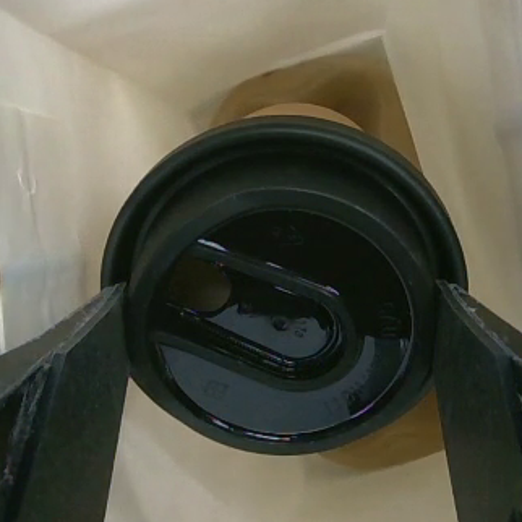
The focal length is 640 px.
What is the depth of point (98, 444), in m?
0.117
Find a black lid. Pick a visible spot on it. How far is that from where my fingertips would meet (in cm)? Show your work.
Where the fingertips would meet: pixel (284, 300), depth ≈ 14.9 cm
Black lid: pixel (279, 252), depth ≈ 13.7 cm
Ahead = object depth - fingertip depth = 13.7 - 14.9 = -1.2 cm
Right of the fingertips ≈ -0.1 cm
Down from the fingertips ≈ -1.2 cm
Total distance = √(ahead² + right² + down²) = √((-1.2)² + (-0.1)² + (-1.2)²) = 1.7 cm
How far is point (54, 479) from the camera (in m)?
0.096
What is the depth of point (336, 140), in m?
0.138
